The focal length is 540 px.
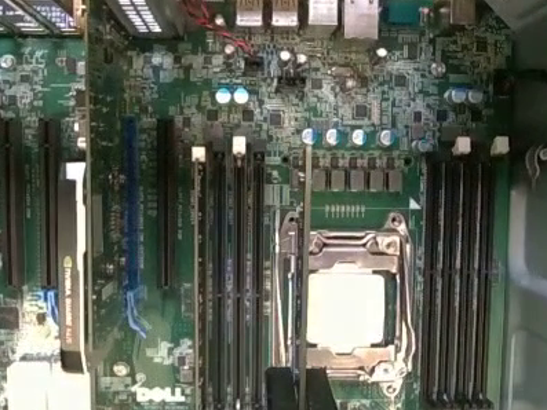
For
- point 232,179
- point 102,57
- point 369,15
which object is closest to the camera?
point 102,57

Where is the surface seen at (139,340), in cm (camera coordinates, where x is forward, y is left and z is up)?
(29.2, 7.3, -7.4)

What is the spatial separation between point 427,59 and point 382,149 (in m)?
0.054

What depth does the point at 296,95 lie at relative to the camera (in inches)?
11.46

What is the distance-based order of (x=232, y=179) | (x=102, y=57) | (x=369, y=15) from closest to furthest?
1. (x=102, y=57)
2. (x=369, y=15)
3. (x=232, y=179)

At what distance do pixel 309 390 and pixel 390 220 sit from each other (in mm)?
176

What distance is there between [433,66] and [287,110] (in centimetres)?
8.2

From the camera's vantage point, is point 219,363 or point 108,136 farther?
point 219,363

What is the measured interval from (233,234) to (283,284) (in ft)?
0.125

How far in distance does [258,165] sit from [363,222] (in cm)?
6.5

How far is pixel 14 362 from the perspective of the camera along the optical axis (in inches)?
11.07

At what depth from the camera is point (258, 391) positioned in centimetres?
29.1

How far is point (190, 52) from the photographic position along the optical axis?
28.7cm

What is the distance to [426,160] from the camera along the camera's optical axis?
0.970 ft

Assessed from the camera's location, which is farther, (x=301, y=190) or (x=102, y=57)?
(x=301, y=190)

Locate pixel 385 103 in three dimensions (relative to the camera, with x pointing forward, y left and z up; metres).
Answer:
(0.294, -0.060, 0.054)

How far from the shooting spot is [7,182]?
10.84 inches

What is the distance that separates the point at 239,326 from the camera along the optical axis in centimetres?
29.1

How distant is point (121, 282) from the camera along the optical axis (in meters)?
0.266

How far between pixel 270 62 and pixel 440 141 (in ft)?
0.328

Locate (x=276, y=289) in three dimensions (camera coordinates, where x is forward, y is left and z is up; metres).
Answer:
(0.291, -0.001, -0.046)

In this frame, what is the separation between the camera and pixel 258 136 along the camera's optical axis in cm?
28.8
